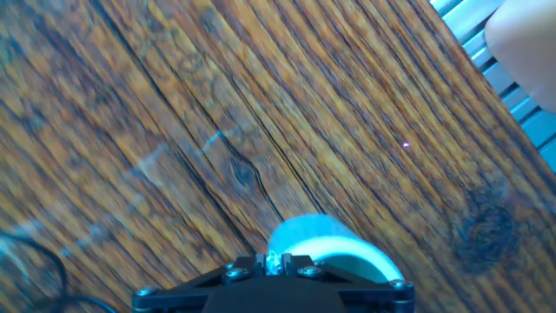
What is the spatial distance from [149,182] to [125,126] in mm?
65

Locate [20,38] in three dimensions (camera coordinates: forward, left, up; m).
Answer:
(0.402, 0.267, 0.117)

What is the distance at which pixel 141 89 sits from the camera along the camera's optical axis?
1.375ft

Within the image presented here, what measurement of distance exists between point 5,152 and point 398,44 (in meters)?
0.438

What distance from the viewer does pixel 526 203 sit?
47.4 centimetres

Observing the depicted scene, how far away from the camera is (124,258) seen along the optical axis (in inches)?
17.19

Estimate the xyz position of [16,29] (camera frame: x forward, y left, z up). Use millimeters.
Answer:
(401, 270, 126)

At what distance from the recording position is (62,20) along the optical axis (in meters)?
0.405

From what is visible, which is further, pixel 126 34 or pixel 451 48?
pixel 451 48

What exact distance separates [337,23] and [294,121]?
116 mm

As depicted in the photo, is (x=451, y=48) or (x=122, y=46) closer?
(x=122, y=46)

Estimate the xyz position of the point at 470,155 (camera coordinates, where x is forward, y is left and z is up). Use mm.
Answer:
(461, -222, -2)

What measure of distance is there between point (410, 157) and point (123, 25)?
0.345m

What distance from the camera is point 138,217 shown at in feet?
1.421

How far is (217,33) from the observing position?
1.380 ft

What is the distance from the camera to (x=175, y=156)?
430 millimetres

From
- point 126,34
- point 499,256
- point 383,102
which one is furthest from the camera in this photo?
point 499,256

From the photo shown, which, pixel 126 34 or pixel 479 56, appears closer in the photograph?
pixel 126 34

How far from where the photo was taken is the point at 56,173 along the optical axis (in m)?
0.420

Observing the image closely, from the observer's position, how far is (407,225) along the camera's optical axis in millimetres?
463

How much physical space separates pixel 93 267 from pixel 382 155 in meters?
0.347

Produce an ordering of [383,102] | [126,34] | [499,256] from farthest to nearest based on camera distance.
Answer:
[499,256]
[383,102]
[126,34]

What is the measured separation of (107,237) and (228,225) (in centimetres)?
13.2
